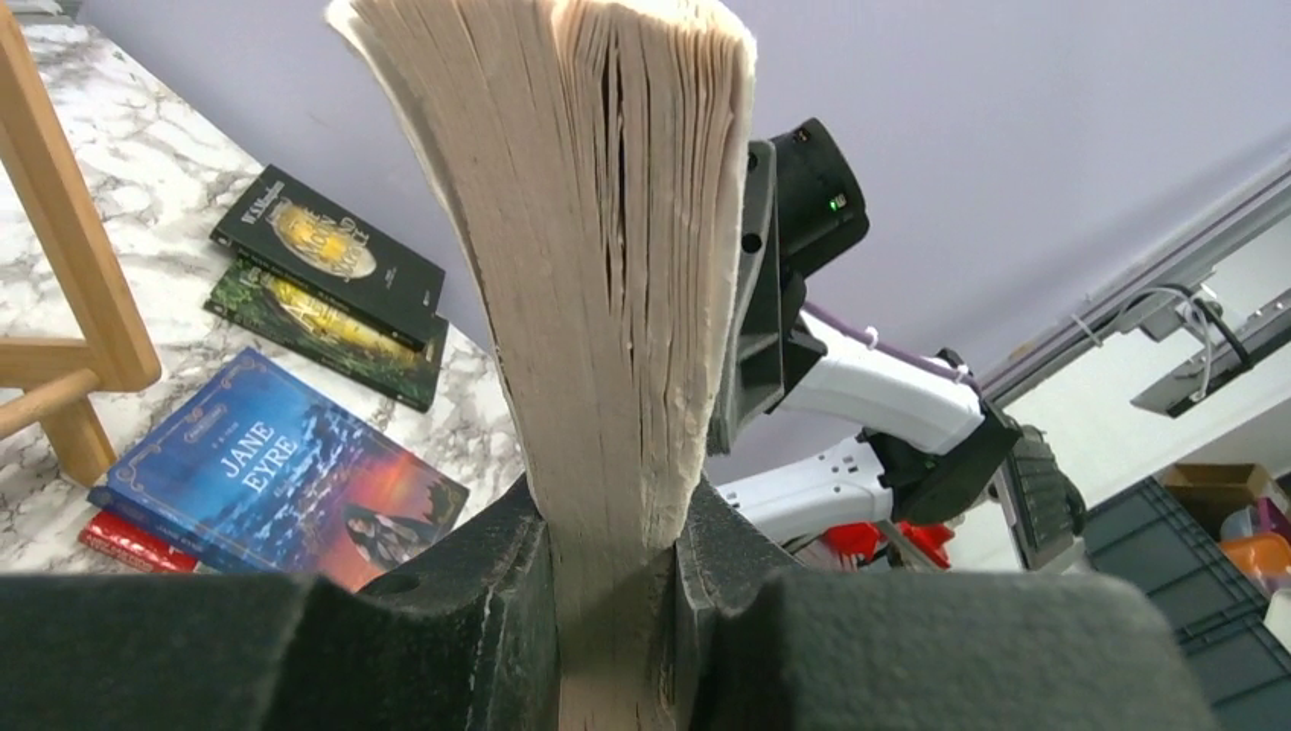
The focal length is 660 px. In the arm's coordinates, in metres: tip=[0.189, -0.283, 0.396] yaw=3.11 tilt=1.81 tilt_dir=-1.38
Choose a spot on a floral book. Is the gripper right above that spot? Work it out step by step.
Floral book: pixel (276, 488)
Spot straight below the gripper: below the image
Error right in the image ≈ -0.050 m
Error up in the image ≈ 0.237 m
Image right, in the arm's axes = (cos(yaw), sin(yaw)) = (cos(3.11), sin(3.11)) = (-1.000, 0.032)
Image up, in the arm's axes = (-sin(yaw), cos(yaw)) = (-0.032, -1.000)
Move = error right · image right + error up · image up = -0.050 · (-1.000, 0.032) + 0.237 · (-0.032, -1.000) = (0.042, -0.239) m
Target = tip + move = (0.189, -0.283) + (0.042, -0.239) = (0.231, -0.522) m
Length of the move = √(0.042² + (-0.239)²) = 0.243 m
Lined up (within 0.02 m)? 0.243 ≥ 0.02, so no
